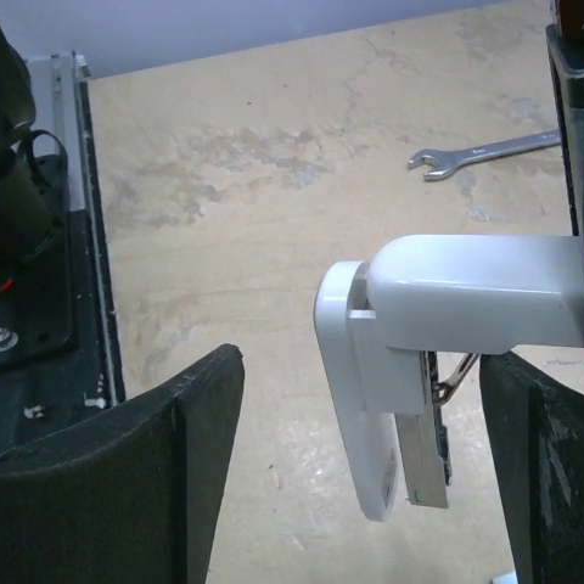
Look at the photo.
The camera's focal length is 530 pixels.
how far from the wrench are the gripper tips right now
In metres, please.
0.292 meters

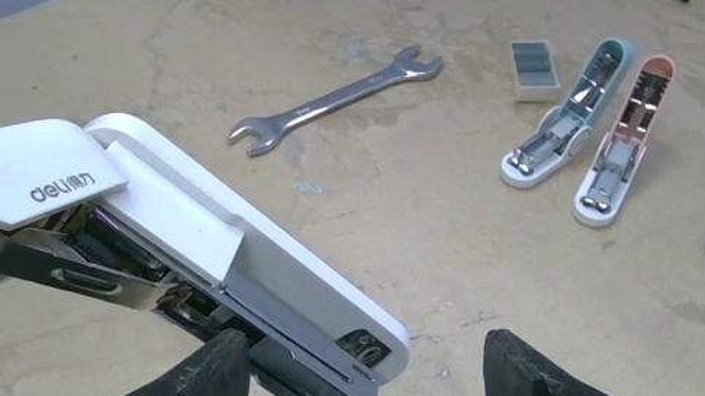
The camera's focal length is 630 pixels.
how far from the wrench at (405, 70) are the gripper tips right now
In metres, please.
0.370 meters

